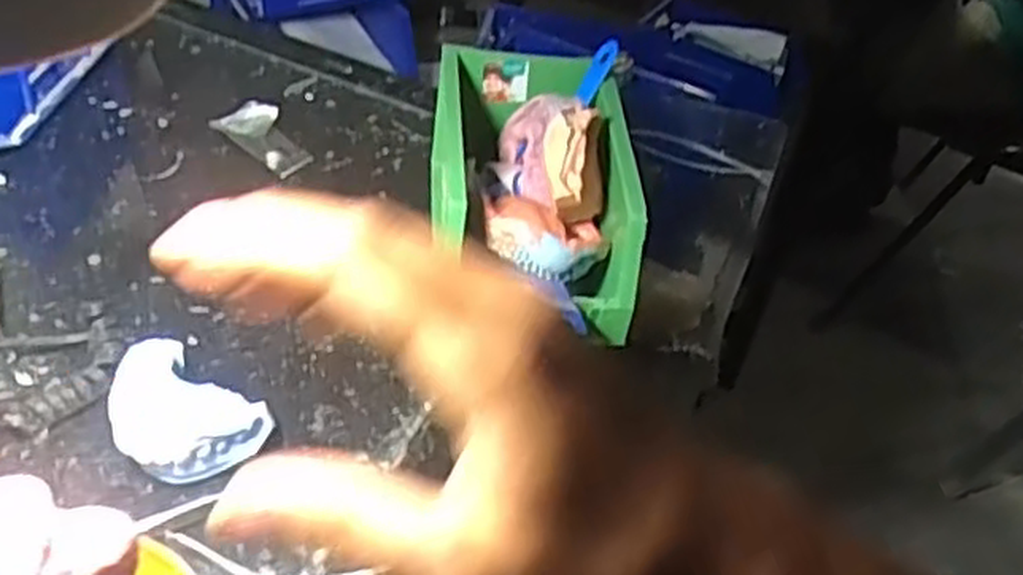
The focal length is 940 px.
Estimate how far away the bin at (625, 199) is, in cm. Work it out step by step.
Edge pixels: (587, 58), (589, 328)
Actual span ≈ 14.9 cm
Apparent span = √((589 - 587)² + (328 - 58)²) = 270 px
Depth = focal length · actual span / apparent span = 940 · 14.9 / 270 = 51.9 cm
